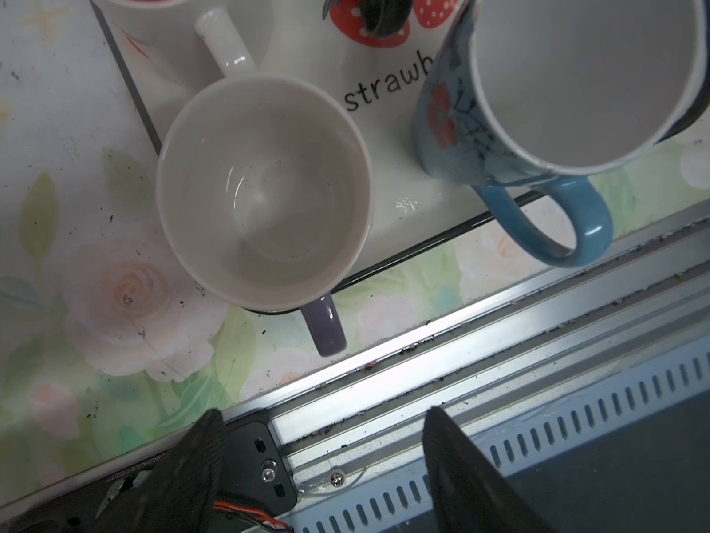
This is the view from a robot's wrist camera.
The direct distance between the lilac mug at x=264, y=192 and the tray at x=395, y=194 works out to 3.5 in.
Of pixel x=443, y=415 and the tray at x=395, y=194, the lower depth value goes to pixel x=443, y=415.
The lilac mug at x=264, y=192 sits 7.7 in from the camera.
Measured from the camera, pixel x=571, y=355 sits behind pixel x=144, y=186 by 2.0 in.
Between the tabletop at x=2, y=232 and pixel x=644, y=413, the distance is 18.9 in.
